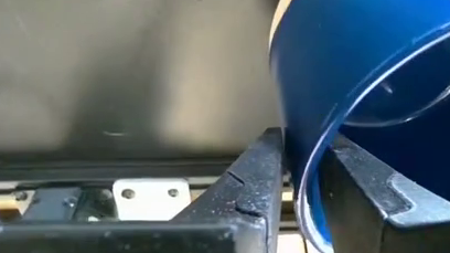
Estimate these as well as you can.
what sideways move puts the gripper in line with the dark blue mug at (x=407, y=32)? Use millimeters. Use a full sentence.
The left-right offset of the dark blue mug at (x=407, y=32) with respect to the end effector is 18 mm to the right.
